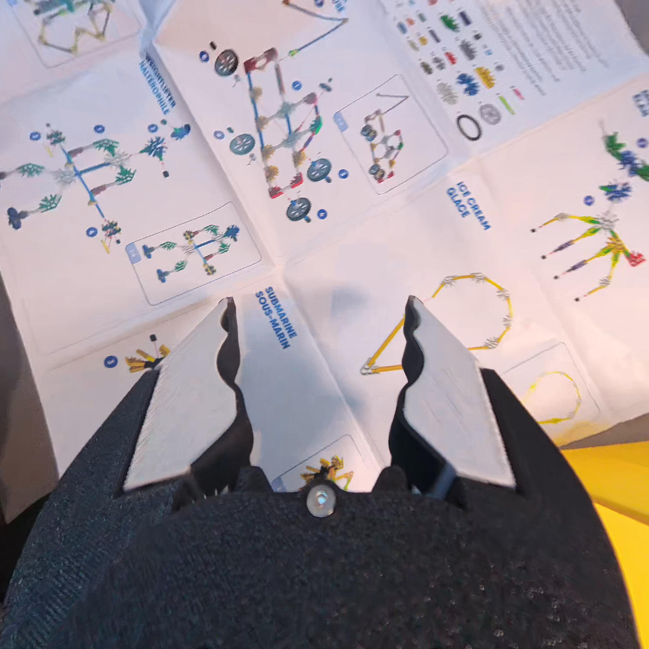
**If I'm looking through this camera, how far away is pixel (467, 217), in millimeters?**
178 millimetres

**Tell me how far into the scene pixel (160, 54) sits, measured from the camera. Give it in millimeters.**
191 millimetres

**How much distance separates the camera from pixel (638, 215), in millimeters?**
175 millimetres

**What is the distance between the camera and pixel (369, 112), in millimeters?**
184 millimetres

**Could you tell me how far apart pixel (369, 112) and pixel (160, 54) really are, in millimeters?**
153 millimetres

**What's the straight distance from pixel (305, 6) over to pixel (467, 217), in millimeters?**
186 millimetres

